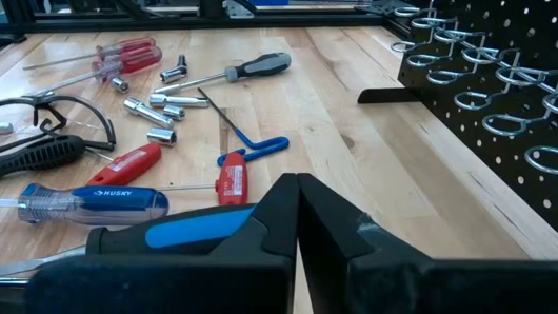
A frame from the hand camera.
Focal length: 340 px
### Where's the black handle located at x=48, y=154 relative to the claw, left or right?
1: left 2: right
1

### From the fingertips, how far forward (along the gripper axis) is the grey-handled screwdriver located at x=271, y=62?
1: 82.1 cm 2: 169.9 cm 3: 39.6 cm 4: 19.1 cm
3

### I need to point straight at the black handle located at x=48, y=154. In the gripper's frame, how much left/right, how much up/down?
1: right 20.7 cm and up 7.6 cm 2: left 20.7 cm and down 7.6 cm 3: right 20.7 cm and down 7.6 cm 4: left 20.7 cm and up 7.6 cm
2

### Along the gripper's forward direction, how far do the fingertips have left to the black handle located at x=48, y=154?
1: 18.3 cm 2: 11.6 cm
1

